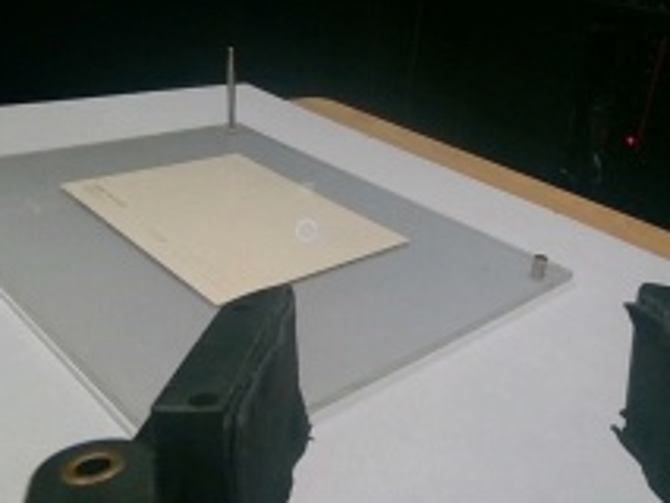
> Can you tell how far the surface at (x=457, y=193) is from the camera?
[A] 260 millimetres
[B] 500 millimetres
B
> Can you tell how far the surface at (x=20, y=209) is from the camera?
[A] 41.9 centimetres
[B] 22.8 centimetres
A
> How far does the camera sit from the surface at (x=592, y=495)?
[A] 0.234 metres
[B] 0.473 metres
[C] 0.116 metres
A
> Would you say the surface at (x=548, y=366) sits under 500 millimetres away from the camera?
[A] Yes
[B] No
A
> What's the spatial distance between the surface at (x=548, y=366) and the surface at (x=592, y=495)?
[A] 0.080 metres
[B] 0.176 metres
A
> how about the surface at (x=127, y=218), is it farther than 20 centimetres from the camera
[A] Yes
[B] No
A
